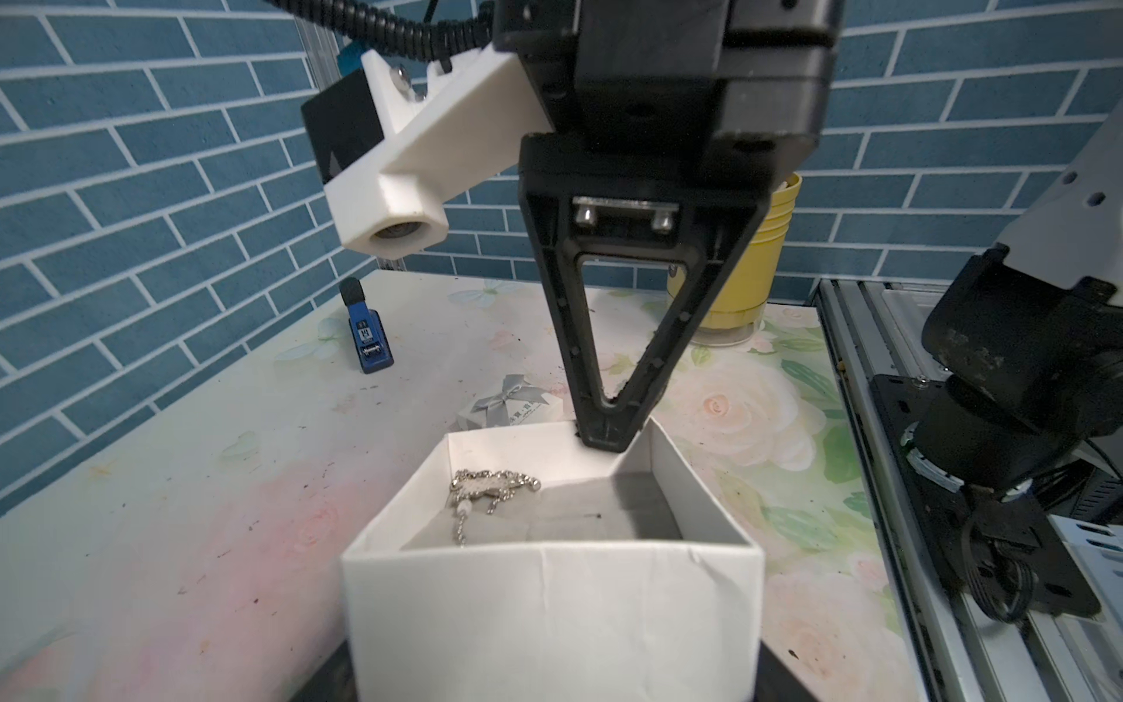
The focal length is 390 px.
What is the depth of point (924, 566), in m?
0.254
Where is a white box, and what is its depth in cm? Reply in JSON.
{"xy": [532, 620], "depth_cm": 6.0}
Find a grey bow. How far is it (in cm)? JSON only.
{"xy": [516, 388], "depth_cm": 38.3}
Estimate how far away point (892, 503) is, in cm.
29.2
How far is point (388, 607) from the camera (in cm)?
6.1
